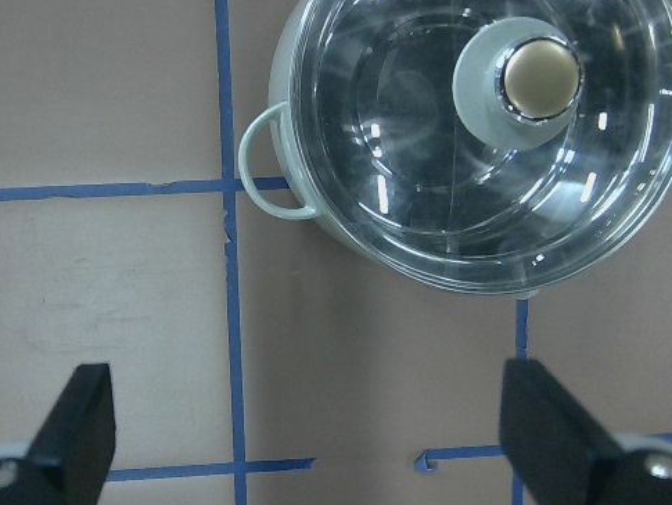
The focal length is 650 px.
Someone sees this photo directly on a screen. Which half, left or right, should they look at to find the beige knob located at <542, 75>?
A. left
B. right
-> B
A puck slides from the beige knob located at <542, 75> horizontally toward the right border of the image. Will it go over the image's central vertical line?
A. yes
B. no
-> B
